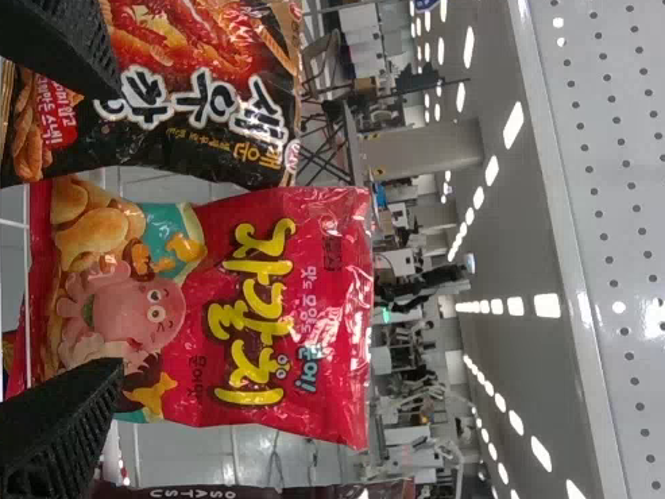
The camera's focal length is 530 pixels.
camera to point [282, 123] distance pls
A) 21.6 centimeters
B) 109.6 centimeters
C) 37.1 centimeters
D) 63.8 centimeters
C)
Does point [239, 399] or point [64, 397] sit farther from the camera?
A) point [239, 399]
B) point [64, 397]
A)
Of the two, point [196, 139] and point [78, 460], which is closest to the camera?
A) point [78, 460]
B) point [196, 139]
A)
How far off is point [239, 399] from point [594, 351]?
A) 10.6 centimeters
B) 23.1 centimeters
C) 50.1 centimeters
B)
